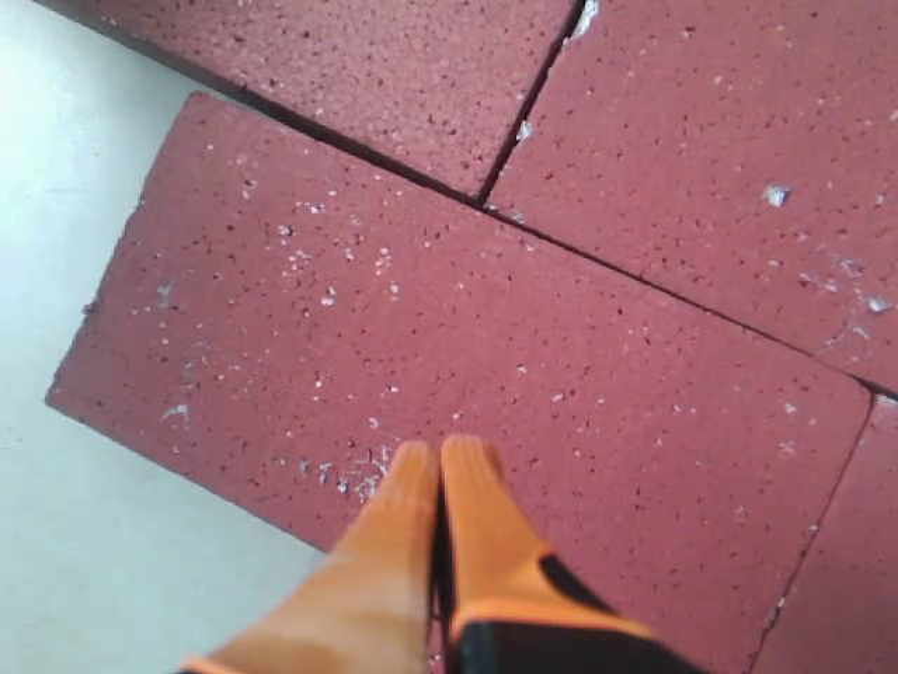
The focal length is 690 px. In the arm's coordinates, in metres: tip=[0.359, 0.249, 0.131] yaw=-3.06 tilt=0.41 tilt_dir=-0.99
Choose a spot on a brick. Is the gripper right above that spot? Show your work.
Brick: at (300, 312)
Spot straight below the gripper: (503, 411)
Error right in the picture ≈ -0.068 m
Error up in the picture ≈ 0.030 m
Picture right, in the arm's axes = (cos(yaw), sin(yaw)) = (cos(-3.06), sin(-3.06)) = (-0.997, -0.082)
Picture up, in the arm's axes = (-sin(yaw), cos(yaw)) = (0.082, -0.997)
Move = error right × picture right + error up × picture up = -0.068 × (-0.997, -0.082) + 0.030 × (0.082, -0.997) = (0.070, -0.024) m
Target = tip + move = (0.359, 0.249) + (0.070, -0.024) = (0.429, 0.225) m
Length of the move = √(0.070² + (-0.024)²) = 0.074 m
Lined up (within 0.02 m)? 0.074 ≥ 0.02, so no
